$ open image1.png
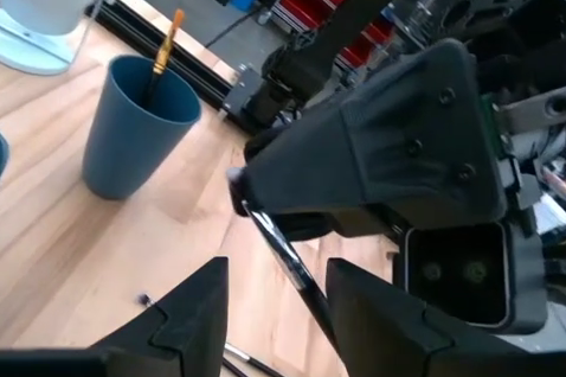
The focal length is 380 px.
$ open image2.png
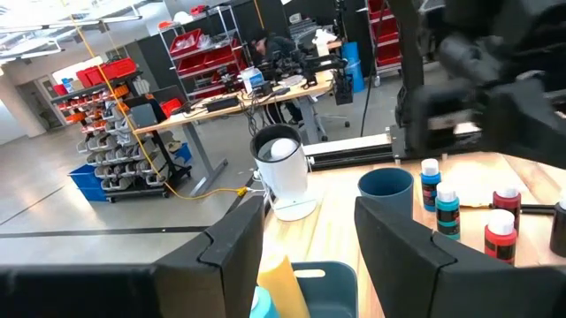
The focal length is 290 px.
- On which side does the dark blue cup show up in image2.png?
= right
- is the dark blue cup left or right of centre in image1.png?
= left
